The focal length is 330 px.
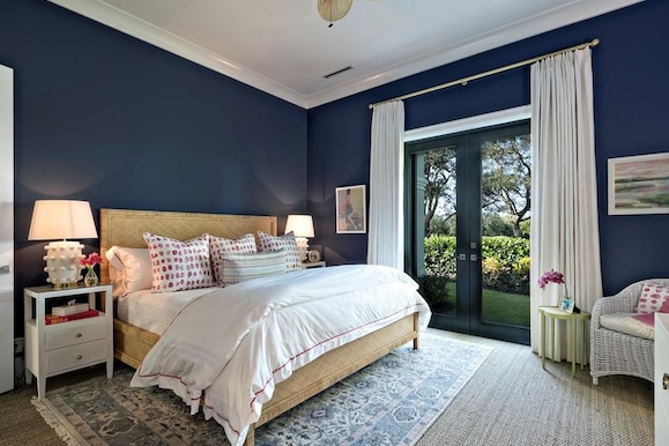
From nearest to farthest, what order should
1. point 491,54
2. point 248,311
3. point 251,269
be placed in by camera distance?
point 248,311 < point 251,269 < point 491,54

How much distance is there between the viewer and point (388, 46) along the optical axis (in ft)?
12.1

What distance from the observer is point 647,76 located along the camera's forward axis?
266cm

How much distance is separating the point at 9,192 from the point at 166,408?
201cm

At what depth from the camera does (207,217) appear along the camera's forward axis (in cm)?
385

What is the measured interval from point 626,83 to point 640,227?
1218mm

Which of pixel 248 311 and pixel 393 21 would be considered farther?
pixel 393 21

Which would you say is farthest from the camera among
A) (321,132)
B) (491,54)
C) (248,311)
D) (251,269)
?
(321,132)

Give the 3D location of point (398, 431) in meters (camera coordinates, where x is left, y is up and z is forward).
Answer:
(-0.38, -1.24, 1.97)

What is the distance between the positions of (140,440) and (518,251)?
3.56 metres

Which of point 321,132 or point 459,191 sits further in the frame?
point 321,132

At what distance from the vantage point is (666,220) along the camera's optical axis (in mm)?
2579

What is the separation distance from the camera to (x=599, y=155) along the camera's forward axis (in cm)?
287

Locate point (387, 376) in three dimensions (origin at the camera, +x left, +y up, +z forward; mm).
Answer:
(-435, -1242, 2694)

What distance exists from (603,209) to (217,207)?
3961 millimetres

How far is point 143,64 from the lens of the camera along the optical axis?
343cm

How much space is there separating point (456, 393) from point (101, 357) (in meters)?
2.74

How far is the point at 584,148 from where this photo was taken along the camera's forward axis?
2.87 m

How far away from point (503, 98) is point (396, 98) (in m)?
1.26

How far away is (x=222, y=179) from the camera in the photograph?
4.11 metres

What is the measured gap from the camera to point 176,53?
12.0ft

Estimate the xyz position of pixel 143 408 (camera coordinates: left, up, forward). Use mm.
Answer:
(1258, -1227, 2248)
